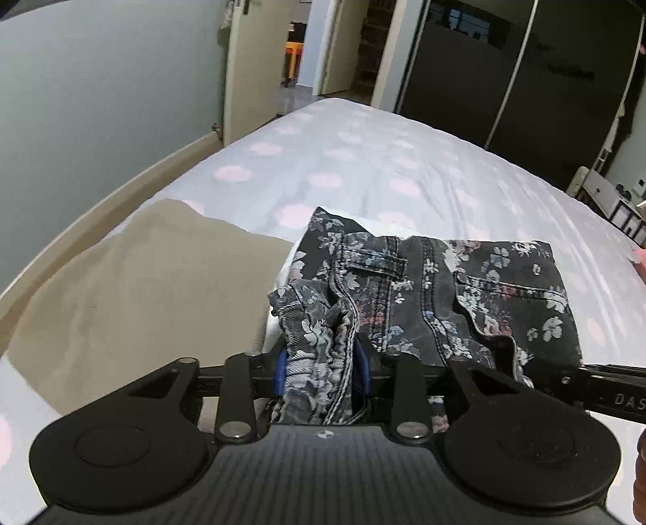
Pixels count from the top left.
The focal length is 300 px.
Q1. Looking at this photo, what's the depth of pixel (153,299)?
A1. About 23.6 centimetres.

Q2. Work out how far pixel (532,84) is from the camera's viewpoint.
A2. Pixel (532,84) sits about 138.8 centimetres away.

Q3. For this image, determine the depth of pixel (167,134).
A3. The camera is 126.9 centimetres from pixel (167,134).

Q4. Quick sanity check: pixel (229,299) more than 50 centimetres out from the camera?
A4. No.

